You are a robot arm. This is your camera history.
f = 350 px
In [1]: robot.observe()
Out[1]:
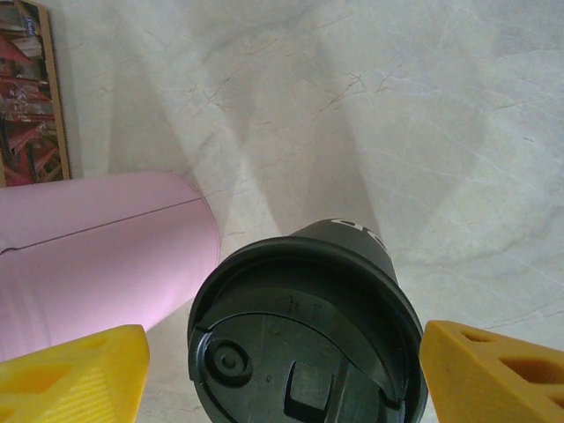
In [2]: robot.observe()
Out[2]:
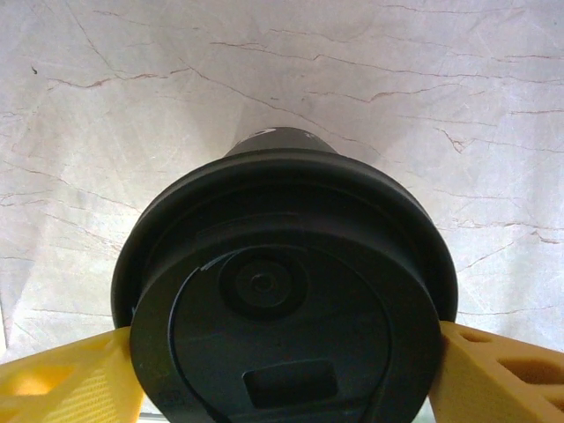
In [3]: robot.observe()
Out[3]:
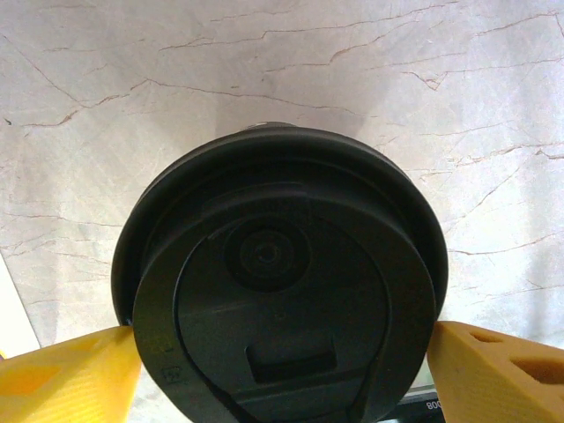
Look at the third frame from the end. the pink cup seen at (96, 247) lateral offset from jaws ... Left by 8 cm
